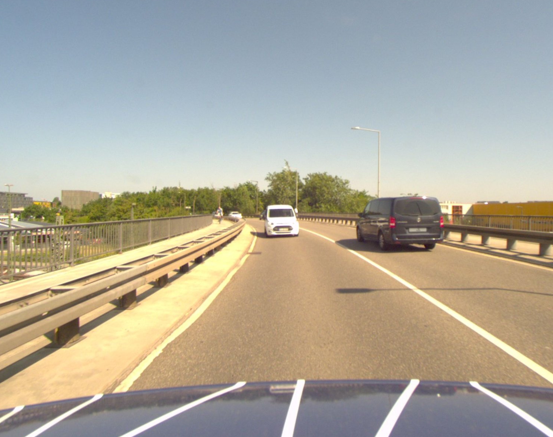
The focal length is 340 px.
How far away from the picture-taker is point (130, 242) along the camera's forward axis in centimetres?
1135

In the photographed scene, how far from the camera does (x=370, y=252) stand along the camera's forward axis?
11.8m

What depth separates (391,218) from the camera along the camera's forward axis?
1048 cm

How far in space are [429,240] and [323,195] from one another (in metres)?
50.4

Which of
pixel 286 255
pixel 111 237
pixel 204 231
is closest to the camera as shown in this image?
pixel 111 237

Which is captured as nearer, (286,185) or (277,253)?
(277,253)

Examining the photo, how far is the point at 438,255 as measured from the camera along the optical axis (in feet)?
34.8

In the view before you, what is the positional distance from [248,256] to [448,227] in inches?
262

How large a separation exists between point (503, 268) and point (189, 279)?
7.74 meters

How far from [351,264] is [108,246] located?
272 inches

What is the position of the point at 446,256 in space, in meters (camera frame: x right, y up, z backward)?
(5.27, -1.17, -10.04)

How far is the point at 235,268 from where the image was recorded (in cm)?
979

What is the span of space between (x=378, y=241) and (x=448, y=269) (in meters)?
3.45

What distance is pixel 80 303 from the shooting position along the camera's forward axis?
359cm

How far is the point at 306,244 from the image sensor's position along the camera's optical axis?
1536 cm

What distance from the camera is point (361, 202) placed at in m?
59.0

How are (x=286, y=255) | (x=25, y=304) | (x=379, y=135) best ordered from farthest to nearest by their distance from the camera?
(x=379, y=135), (x=286, y=255), (x=25, y=304)

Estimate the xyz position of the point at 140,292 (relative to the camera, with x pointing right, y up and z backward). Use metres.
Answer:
(-1.88, -1.03, -4.90)

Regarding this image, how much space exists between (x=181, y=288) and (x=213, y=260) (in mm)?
3385

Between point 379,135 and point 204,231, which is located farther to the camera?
point 379,135

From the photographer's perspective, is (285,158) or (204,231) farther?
(285,158)

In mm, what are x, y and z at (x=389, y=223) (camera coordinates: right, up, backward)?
(3577, -157, -10343)

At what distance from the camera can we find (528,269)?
25.8ft
